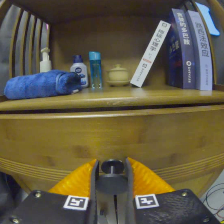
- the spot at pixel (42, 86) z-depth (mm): 242
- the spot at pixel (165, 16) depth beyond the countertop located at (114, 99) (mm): 222
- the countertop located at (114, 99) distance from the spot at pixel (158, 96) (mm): 64
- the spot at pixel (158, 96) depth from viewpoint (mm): 187
